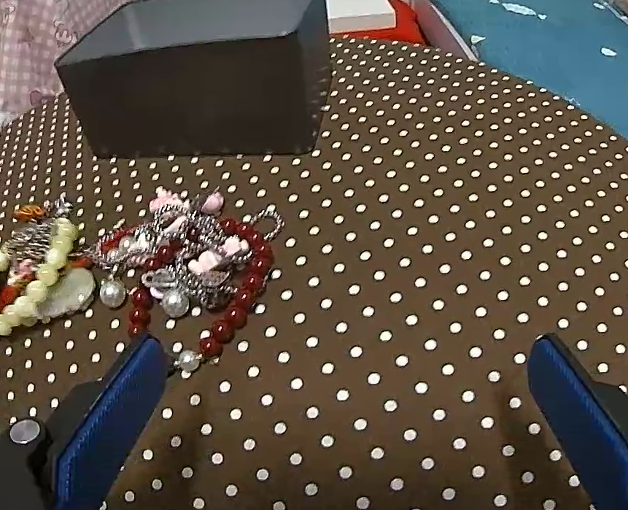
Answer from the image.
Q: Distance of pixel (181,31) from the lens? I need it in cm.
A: 20.0
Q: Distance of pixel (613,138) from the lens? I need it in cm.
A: 21.4
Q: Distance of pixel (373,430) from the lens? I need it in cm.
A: 13.9
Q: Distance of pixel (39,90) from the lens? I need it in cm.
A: 66.0
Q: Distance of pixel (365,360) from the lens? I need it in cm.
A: 15.6
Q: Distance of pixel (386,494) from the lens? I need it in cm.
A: 12.5
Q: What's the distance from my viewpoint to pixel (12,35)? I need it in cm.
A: 58.0
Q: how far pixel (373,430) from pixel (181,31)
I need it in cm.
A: 19.9
